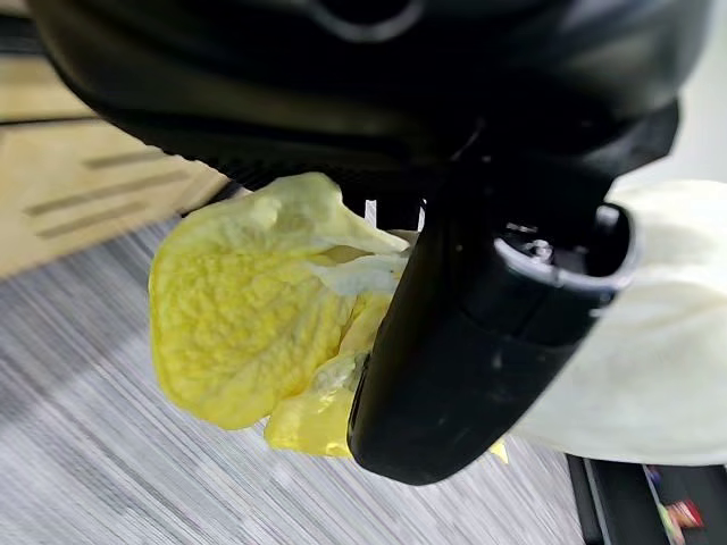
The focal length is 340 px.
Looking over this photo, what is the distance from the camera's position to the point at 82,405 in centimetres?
60.3

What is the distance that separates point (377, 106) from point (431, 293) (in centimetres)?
3.1

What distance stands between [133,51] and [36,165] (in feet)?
1.511

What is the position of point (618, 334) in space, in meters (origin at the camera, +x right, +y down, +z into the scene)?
(0.049, 0.010, 0.072)

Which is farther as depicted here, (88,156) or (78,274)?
(78,274)

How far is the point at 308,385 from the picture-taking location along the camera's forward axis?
0.353 feet

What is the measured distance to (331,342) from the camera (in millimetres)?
105

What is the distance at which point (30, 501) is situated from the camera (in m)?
0.500

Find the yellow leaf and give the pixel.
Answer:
[250,307]

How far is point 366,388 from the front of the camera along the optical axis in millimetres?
83

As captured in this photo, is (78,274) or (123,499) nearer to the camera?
(123,499)

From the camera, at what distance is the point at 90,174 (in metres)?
0.447

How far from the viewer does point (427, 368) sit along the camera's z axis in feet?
0.216

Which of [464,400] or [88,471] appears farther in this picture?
[88,471]

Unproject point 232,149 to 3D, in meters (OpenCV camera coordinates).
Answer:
(-0.026, -0.024, 0.061)

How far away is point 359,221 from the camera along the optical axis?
93 millimetres

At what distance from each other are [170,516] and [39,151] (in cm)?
62.8

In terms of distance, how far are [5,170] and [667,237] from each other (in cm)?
50.4
